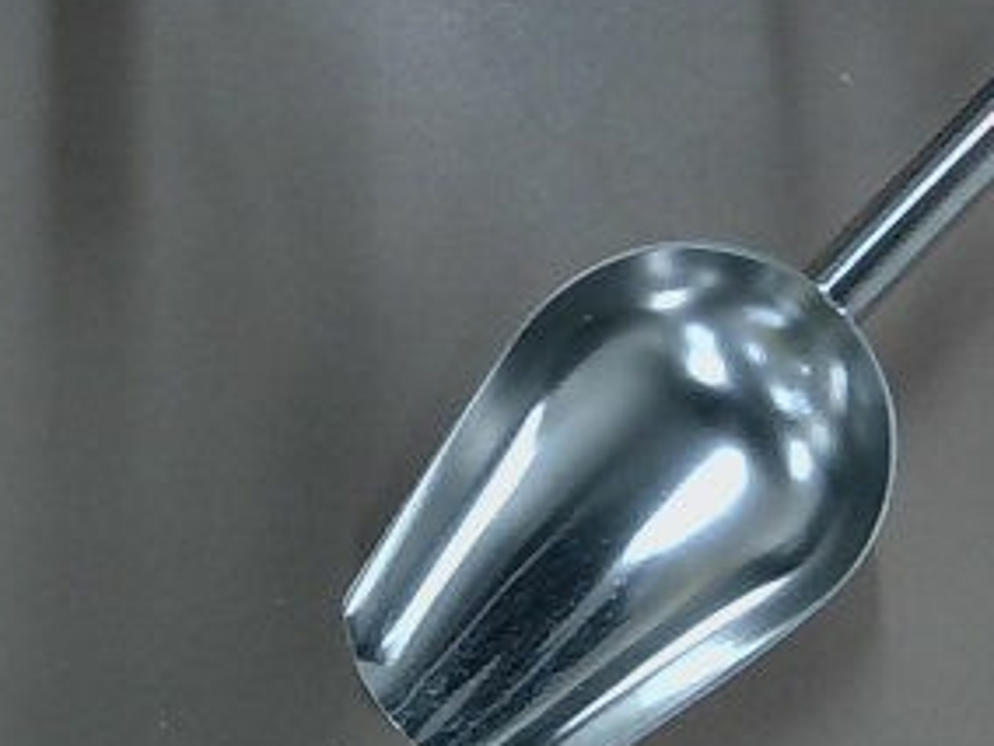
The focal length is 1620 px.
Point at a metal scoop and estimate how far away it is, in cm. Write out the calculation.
Position in the image: (659, 485)
Endpoints: (645, 249), (887, 492)
Span in pixels = sqrt((887 - 645)**2 + (492 - 249)**2) = 343 px
Real span ~ 8.0 cm
Depth = focal length * real span / span in pixels = 1620 * 8.0 / 343 = 37.8 cm
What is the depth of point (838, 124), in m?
0.427
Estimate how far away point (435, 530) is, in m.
0.400
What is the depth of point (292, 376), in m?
0.426
